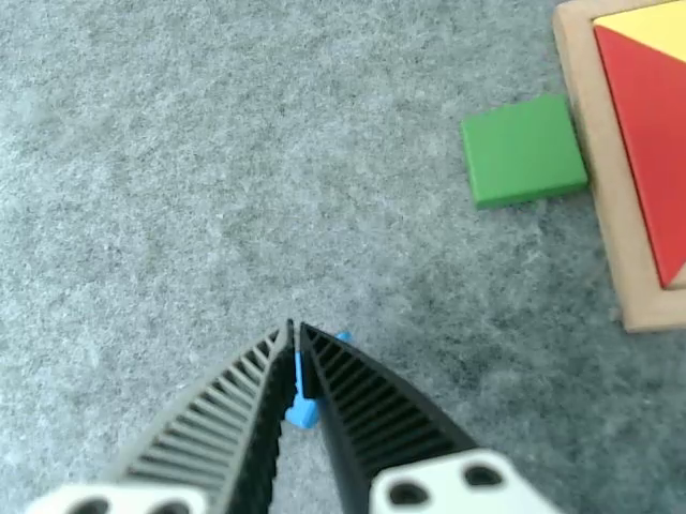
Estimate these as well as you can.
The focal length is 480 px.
[request] Depth to pixel (636,473), please.
[reply] 141 mm
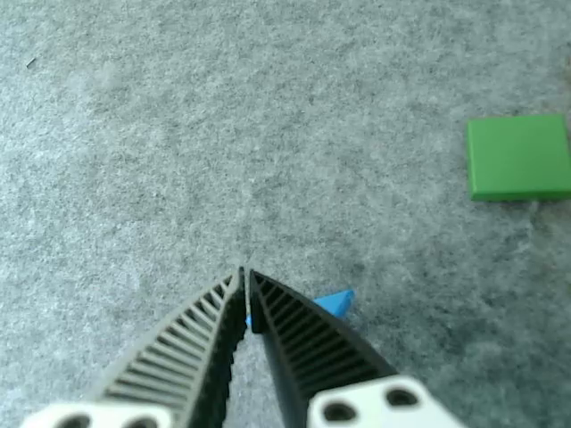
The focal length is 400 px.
[request] Depth to pixel (177,33), please.
[reply] 253 mm
